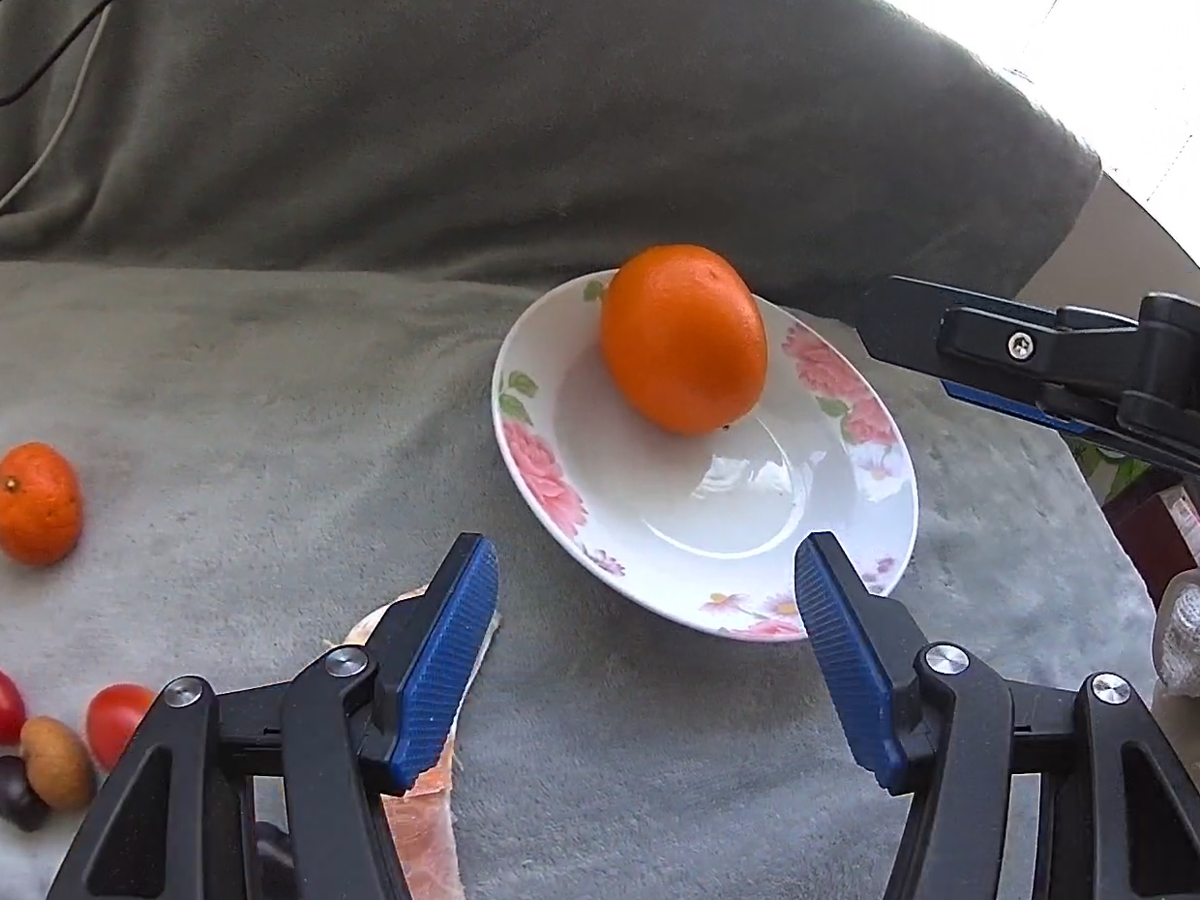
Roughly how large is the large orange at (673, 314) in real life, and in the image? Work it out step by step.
True span ≈ 7.2 cm
Opposite edges: (646, 251), (721, 427)
Span in the image = √((721 - 646)² + (427 - 251)²) = 191 px
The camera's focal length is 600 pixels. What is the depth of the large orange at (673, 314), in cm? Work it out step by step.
Distance = focal length · true span / span in the image = 600 · 7.2 / 191 = 22.6 cm
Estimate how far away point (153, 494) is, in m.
0.15
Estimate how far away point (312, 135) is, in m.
0.23
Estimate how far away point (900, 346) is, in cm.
11.6
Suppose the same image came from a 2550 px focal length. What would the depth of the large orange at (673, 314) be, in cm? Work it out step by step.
Distance = focal length · true span / span in the image = 2550 · 7.2 / 191 = 96.1 cm
